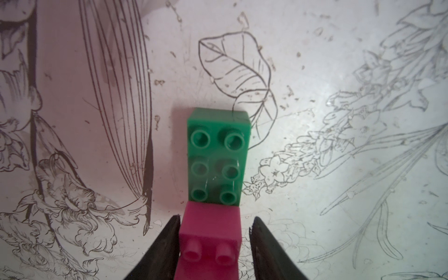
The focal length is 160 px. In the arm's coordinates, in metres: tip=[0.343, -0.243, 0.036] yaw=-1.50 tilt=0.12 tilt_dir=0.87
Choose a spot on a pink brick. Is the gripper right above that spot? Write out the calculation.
Pink brick: pixel (209, 232)
Spot straight below the gripper: (216, 226)
Gap right in the image ~ -0.002 m
Gap up in the image ~ 0.012 m (measured in the arm's xy plane; from this camera angle, the point appears below the landing spot)
Image right, in the arm's axes = (cos(yaw), sin(yaw)) = (cos(-1.50), sin(-1.50)) = (0.071, -0.997)
Image up, in the arm's axes = (-sin(yaw), cos(yaw)) = (0.997, 0.071)
Move = gap right * image right + gap up * image up = -0.002 * (0.071, -0.997) + 0.012 * (0.997, 0.071) = (0.012, 0.003) m
Target = tip + move = (0.343, -0.243) + (0.012, 0.003) = (0.355, -0.240) m
Length of the move = sqrt(0.012**2 + 0.003**2) = 0.012 m
Lined up (within 0.02 m)? 0.012 < 0.02, so yes
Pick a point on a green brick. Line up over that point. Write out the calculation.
Green brick: pixel (218, 155)
Spot straight below the gripper: (216, 226)
Gap right in the image ~ 0.000 m
Gap up in the image ~ 0.043 m
Image right, in the arm's axes = (cos(yaw), sin(yaw)) = (cos(-1.50), sin(-1.50)) = (0.071, -0.997)
Image up, in the arm's axes = (-sin(yaw), cos(yaw)) = (0.997, 0.071)
Move = gap right * image right + gap up * image up = 0.000 * (0.071, -0.997) + 0.043 * (0.997, 0.071) = (0.043, 0.003) m
Target = tip + move = (0.343, -0.243) + (0.043, 0.003) = (0.386, -0.240) m
Length of the move = sqrt(0.043**2 + 0.003**2) = 0.043 m
Already lined up (within 0.02 m)? 0.043 >= 0.02, so no
